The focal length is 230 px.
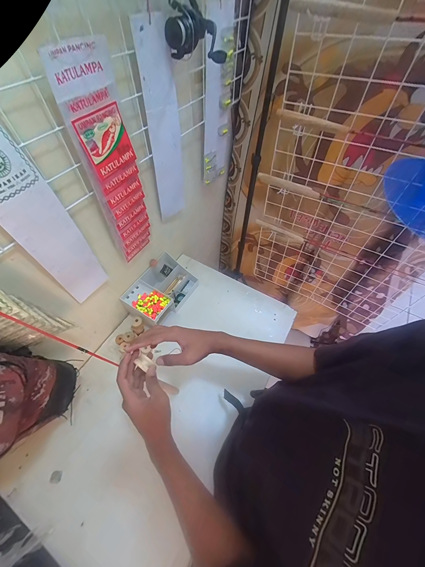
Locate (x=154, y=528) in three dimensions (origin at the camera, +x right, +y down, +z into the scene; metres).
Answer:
(-0.134, 0.569, 0.528)

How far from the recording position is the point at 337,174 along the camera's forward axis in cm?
72.5

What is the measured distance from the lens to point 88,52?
1.119 feet

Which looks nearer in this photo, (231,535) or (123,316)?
(231,535)

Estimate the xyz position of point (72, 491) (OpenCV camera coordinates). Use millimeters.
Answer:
(-327, 487, 529)

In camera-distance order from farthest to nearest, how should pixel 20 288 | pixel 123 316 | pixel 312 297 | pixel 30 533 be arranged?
pixel 312 297 → pixel 123 316 → pixel 30 533 → pixel 20 288

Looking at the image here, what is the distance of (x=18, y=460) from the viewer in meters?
0.559

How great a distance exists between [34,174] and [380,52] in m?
0.695

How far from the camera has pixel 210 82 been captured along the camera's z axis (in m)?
0.578

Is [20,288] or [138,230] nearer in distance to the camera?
[20,288]

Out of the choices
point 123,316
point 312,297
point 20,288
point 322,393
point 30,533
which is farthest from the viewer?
point 312,297

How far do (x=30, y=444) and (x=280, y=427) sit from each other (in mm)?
648

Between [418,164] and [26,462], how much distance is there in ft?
3.810

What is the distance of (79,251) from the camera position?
477mm

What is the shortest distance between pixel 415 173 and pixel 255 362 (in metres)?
0.575

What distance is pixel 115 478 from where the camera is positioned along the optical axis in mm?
565

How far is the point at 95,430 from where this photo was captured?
60.9 cm

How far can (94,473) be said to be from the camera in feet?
1.826

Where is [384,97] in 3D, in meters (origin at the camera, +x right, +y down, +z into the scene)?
(0.424, -0.458, 0.559)

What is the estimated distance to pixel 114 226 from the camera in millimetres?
530

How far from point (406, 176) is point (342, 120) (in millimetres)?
204

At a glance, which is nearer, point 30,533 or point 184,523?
point 184,523

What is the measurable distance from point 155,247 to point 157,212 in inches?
4.61
